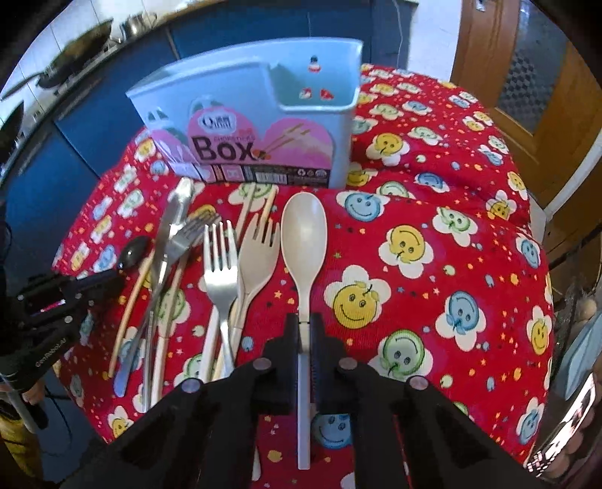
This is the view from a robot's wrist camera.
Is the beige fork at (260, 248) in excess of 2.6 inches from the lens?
Yep
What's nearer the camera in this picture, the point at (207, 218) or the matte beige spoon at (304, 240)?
The matte beige spoon at (304, 240)
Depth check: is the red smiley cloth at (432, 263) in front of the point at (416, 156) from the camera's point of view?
Yep
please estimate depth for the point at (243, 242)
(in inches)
5.9 inches
